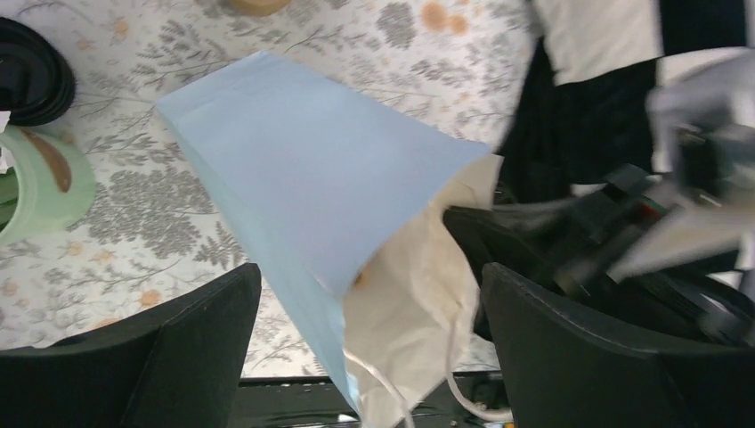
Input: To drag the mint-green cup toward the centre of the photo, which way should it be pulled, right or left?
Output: right
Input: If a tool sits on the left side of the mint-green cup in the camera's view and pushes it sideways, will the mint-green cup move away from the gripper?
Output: no
